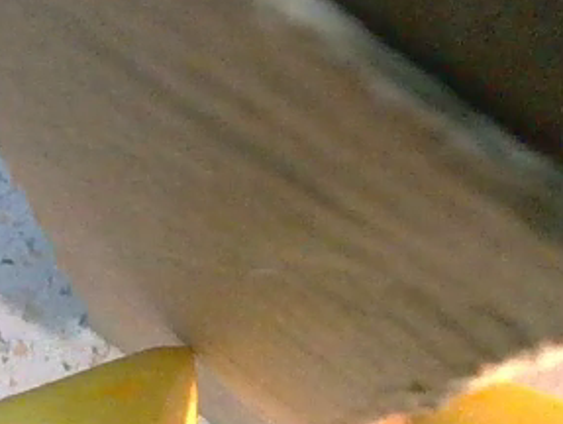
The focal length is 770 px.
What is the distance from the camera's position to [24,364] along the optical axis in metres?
0.148

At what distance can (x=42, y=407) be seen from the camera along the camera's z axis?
77mm

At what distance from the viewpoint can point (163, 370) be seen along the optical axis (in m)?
0.085

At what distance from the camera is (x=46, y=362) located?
5.88 inches

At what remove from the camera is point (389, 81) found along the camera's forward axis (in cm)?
3.8

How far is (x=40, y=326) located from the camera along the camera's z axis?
0.494ft
